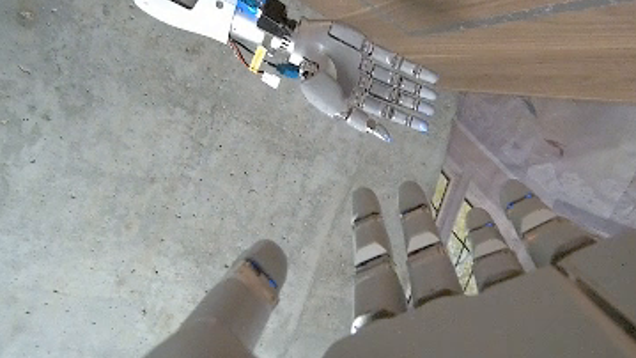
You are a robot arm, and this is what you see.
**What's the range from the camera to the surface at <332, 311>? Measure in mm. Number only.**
1087

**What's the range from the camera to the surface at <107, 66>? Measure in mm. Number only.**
833

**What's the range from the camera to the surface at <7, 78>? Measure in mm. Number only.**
795

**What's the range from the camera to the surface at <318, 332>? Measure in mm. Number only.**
1093

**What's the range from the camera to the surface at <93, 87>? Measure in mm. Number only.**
833

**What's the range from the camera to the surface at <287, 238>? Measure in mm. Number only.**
1004

